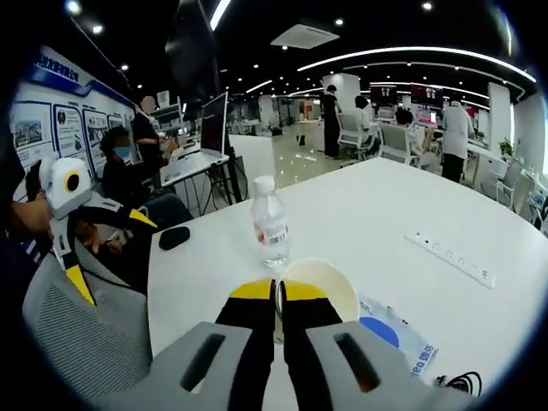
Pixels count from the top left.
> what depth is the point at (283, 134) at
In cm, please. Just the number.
546.5
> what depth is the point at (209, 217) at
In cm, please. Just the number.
54.6
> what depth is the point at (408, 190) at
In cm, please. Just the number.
55.6
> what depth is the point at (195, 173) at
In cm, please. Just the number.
57.7
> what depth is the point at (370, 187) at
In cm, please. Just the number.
60.6
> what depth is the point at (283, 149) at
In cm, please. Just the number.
484.8
